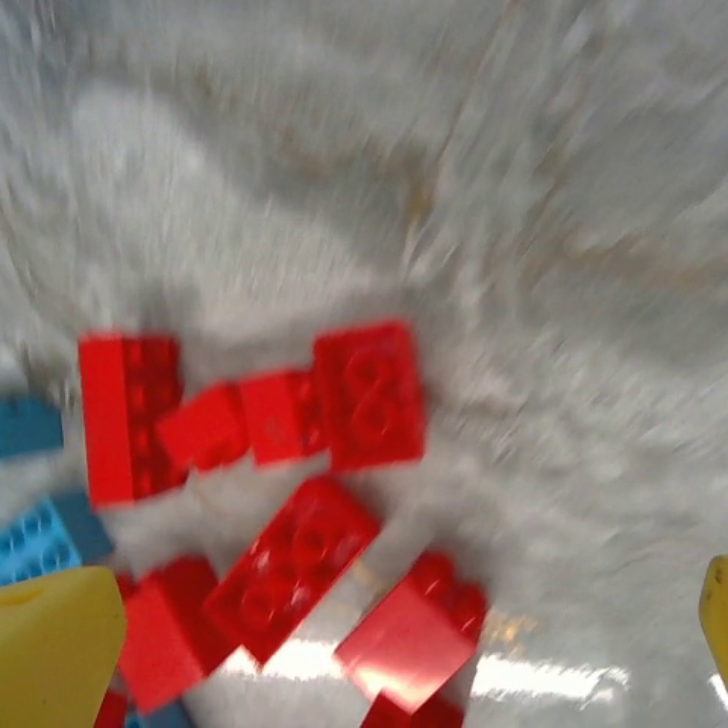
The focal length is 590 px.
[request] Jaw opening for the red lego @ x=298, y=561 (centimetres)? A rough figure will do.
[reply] The red lego @ x=298, y=561 measures 3 centimetres across.
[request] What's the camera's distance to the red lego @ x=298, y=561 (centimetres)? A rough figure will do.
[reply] The red lego @ x=298, y=561 appears at a camera distance of 21 centimetres.
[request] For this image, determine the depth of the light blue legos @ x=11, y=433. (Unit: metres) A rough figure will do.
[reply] The estimated depth of the light blue legos @ x=11, y=433 from the camera is 0.23 metres.
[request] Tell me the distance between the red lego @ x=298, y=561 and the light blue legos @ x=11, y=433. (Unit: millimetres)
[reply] The red lego @ x=298, y=561 and the light blue legos @ x=11, y=433 are 128 millimetres apart.
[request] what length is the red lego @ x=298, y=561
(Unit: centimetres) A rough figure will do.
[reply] The span of the red lego @ x=298, y=561 along its longest direction is 7 centimetres.
